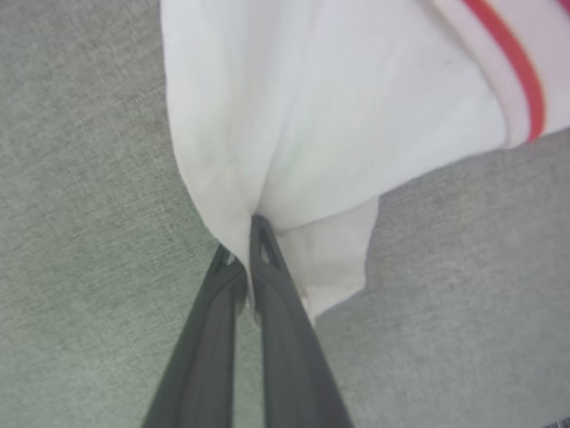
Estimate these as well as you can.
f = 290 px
Input: I need to know which is nearer the camera, the point at (445,79) or the point at (371,380).
Output: The point at (445,79)
Input: Estimate how far from the lens the point at (356,116) is. (in millimeters) No need to be exact.
Output: 85 millimeters
Input: Find the real distance, not the image one, between the point at (402,325) and the point at (356,116). (in millimeters) No need to be exact.
Output: 80 millimeters
Input: Which lies at the greater depth: the point at (117,136) or the point at (402,325)?
Output: The point at (402,325)
Input: Is the gap between the camera and the point at (342,38) smaller than 40 millimeters? Answer yes or no.
Output: No
Input: Report the depth value at the point at (25,353). (in millimeters) No need to be exact.
Output: 113 millimeters
Input: how far apart the point at (342,38) and the point at (117,136)
(in millimeters) No need to be exact.
Output: 75 millimeters
